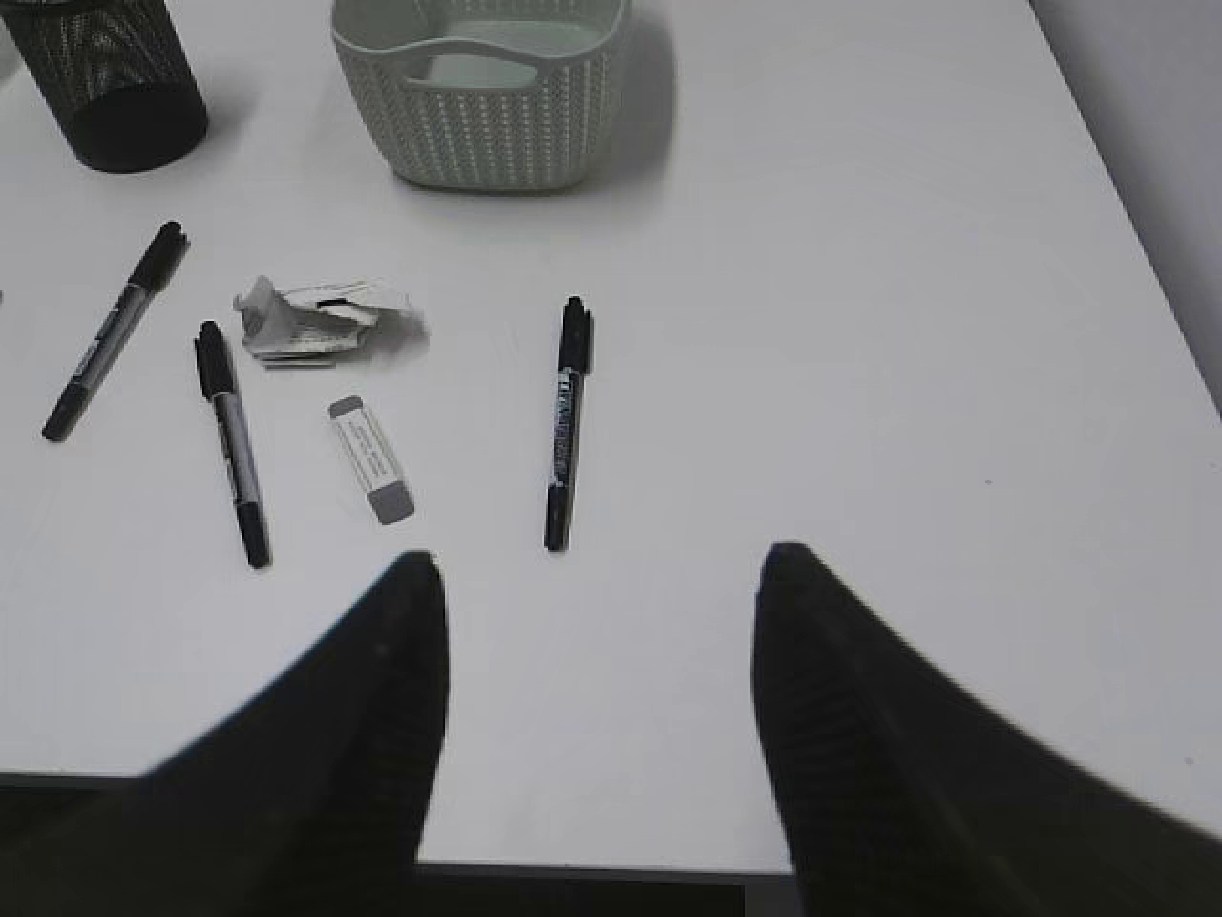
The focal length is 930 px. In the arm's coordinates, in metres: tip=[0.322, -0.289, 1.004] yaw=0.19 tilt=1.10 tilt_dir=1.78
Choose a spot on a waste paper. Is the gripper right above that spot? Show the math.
Waste paper: pixel (316, 321)
Going straight down, the gripper lands: below the image
Gap right in the image ~ -0.137 m
Gap up in the image ~ 0.261 m
Image right, in the arm's axes = (cos(yaw), sin(yaw)) = (cos(0.19), sin(0.19)) = (0.982, 0.189)
Image up, in the arm's axes = (-sin(yaw), cos(yaw)) = (-0.189, 0.982)
Move = gap right * image right + gap up * image up = -0.137 * (0.982, 0.189) + 0.261 * (-0.189, 0.982) = (-0.184, 0.230) m
Target = tip + move = (0.322, -0.289) + (-0.184, 0.230) = (0.138, -0.059) m
Length of the move = sqrt((-0.184)**2 + 0.230**2) = 0.295 m
Lined up (within 0.02 m)? 0.295 >= 0.02, so no
